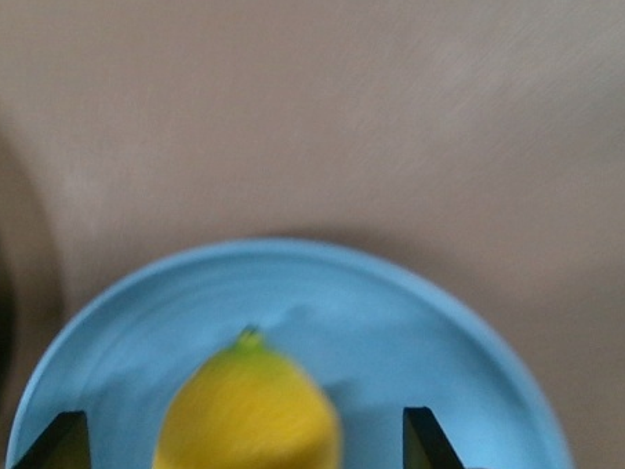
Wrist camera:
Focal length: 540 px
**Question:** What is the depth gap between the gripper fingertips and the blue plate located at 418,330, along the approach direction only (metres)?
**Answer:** 0.022 metres

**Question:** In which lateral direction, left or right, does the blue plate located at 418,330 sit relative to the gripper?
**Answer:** right

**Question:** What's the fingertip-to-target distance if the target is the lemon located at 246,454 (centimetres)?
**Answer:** 1.2 centimetres

